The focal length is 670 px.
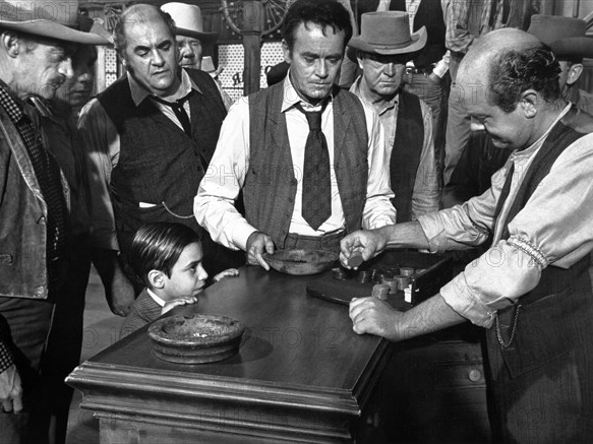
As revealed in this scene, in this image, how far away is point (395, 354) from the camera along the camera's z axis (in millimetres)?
2701

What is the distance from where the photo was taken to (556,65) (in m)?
2.14

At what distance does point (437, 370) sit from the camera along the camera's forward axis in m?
2.83

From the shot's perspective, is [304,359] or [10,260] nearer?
[304,359]

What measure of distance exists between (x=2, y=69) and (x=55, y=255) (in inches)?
28.5

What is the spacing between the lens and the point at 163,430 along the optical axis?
1.75 meters

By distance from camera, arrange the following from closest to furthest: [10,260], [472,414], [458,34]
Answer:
1. [10,260]
2. [472,414]
3. [458,34]

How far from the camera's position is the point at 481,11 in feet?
18.1

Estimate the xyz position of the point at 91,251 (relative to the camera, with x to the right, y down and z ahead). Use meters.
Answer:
(-1.04, 0.15, 3.40)

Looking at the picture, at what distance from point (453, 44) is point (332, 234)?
2.77m

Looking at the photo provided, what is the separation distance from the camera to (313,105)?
324 cm

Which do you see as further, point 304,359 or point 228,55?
point 228,55

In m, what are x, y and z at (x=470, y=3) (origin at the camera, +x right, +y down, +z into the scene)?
(1.39, -1.75, 5.36)

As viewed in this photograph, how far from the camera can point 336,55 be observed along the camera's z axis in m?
3.08

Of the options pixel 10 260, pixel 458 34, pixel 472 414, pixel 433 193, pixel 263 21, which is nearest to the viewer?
pixel 10 260

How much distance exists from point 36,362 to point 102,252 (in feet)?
2.98

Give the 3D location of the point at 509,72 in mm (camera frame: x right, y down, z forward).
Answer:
(656, -461, 2071)

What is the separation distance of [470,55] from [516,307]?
0.82 meters

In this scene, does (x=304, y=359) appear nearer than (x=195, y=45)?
Yes

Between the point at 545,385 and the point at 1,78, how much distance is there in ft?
7.12

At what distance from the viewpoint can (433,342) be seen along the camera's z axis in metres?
2.81

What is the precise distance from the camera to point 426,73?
222 inches

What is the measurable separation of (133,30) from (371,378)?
8.00ft
